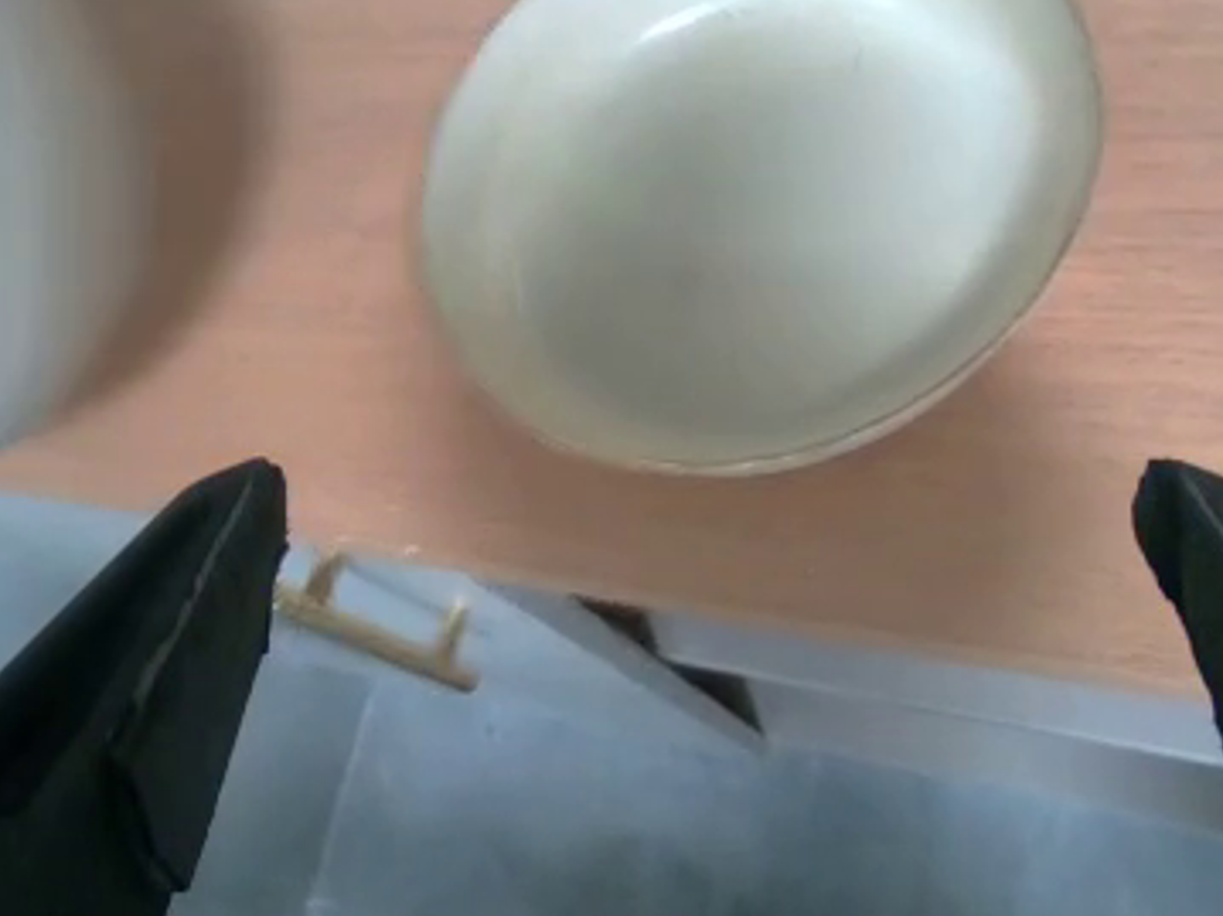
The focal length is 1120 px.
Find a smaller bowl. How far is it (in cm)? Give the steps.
Pixel: (764, 182)
Edge pixels: (424, 190), (1091, 190)
Span in the image = 1091 − 424 = 667 px
Physical span ≈ 15.5 cm
Depth = focal length × physical span ÷ span in the image = 1120 × 15.5 ÷ 667 = 26.0 cm
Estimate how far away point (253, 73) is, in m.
0.33
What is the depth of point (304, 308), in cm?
29.1
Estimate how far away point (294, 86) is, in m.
0.33
